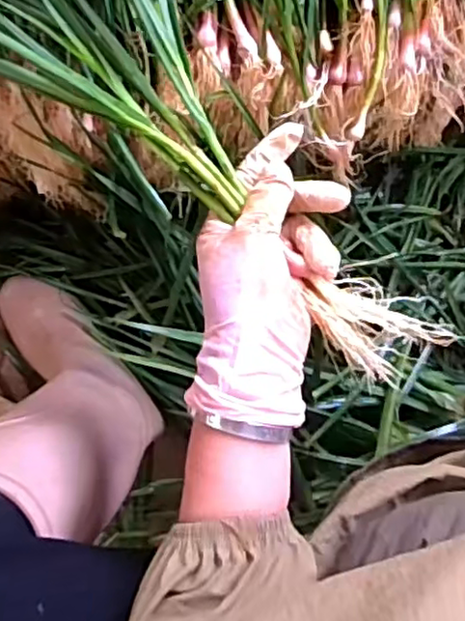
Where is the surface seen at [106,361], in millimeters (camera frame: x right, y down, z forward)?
(-130, 45, 669)

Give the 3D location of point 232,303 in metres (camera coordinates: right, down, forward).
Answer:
(-0.001, -0.007, 0.363)

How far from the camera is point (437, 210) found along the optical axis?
0.676 meters

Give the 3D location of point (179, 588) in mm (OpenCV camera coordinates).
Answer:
(-28, 136, 359)

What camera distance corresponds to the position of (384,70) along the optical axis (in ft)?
1.617

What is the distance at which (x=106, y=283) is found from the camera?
27.63 inches

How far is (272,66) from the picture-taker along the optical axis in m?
0.469

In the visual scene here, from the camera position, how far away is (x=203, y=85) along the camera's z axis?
474mm

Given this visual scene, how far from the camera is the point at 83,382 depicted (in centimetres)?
62.3

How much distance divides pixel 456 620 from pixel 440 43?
433 mm

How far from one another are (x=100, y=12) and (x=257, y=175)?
7.80 inches

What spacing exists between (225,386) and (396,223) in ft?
1.283

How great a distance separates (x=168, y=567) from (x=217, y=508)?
38 mm

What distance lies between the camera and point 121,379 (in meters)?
0.666

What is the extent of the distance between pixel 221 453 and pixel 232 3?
1.062 feet

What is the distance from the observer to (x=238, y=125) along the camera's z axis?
1.629ft

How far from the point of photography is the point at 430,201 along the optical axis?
68.7 centimetres
